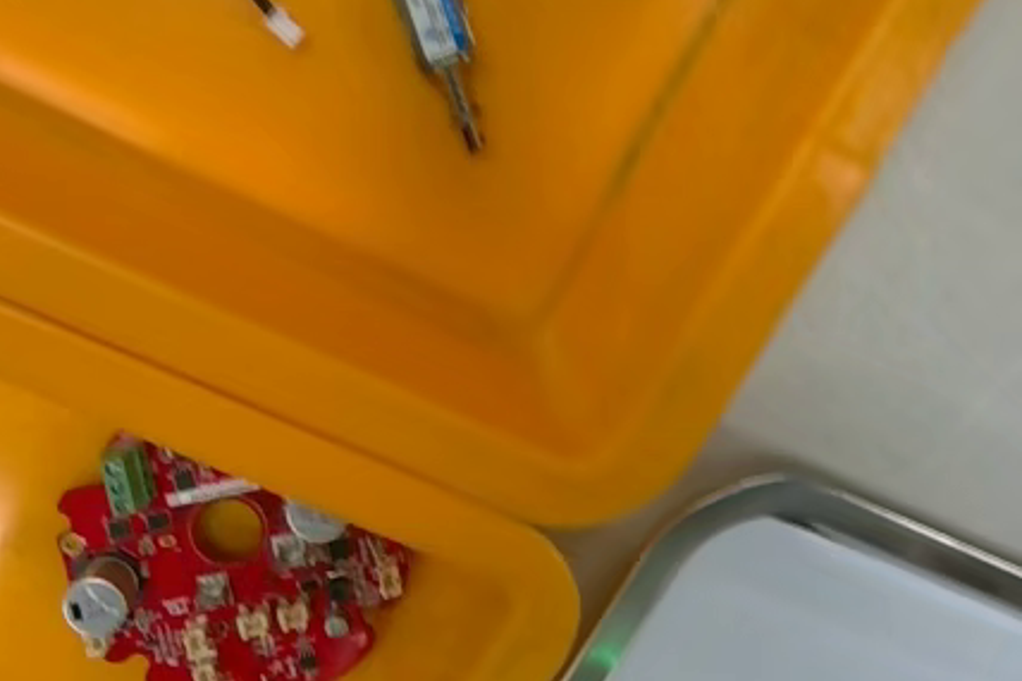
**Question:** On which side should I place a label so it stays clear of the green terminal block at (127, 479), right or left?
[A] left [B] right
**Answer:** B

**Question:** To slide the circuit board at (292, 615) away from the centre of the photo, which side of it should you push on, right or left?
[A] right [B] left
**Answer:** A

